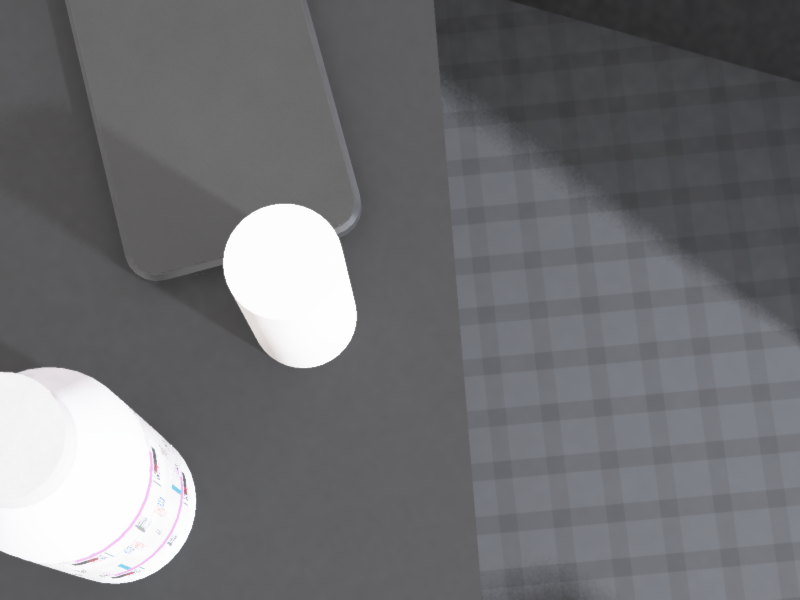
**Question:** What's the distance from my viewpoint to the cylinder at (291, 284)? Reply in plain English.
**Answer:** The depth is 17.5 inches.

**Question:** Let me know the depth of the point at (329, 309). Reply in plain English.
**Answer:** It's about 17.8 inches away.

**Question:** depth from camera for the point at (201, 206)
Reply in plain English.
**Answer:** The point at (201, 206) sits about 20.2 inches away.

